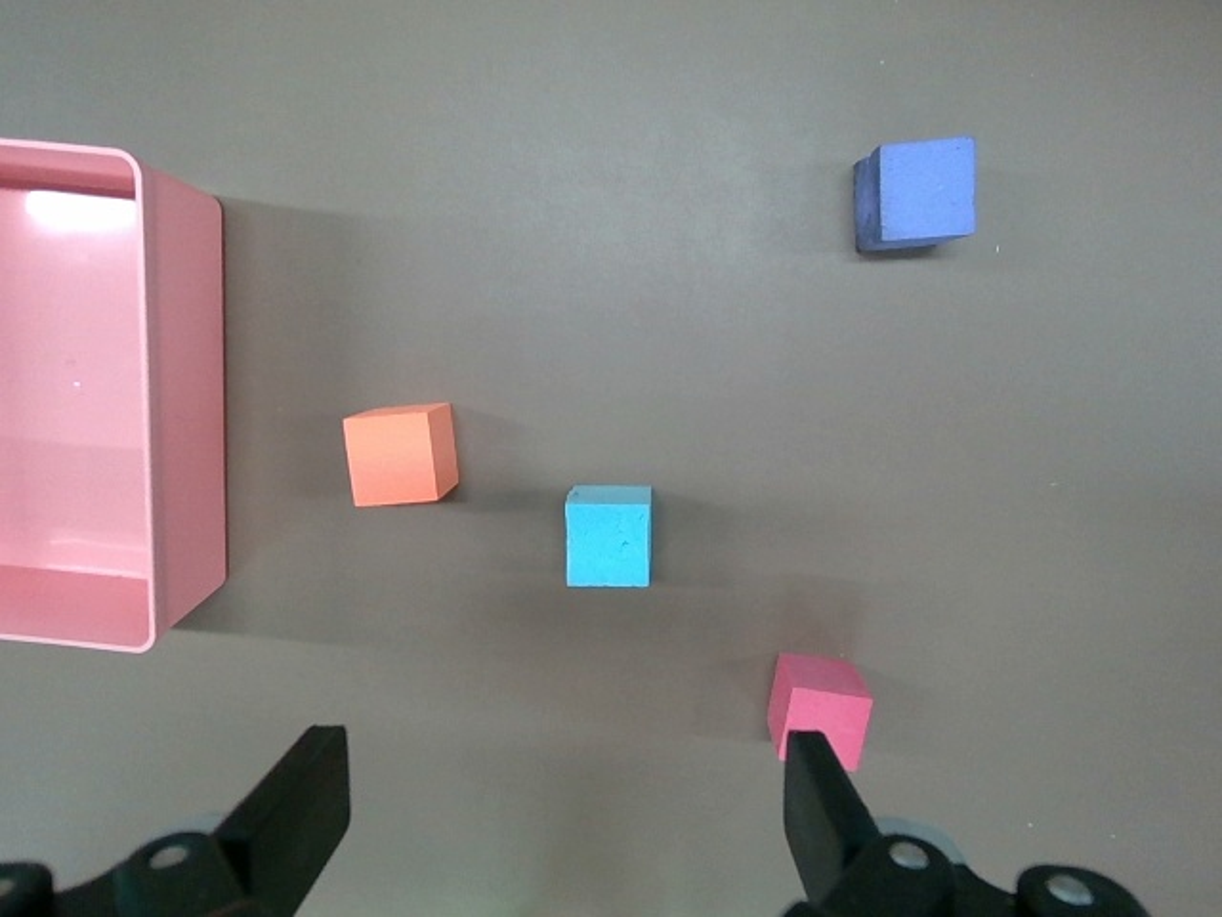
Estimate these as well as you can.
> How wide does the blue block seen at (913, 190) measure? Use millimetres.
About 73 millimetres.
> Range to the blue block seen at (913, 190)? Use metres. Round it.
About 0.46 metres.
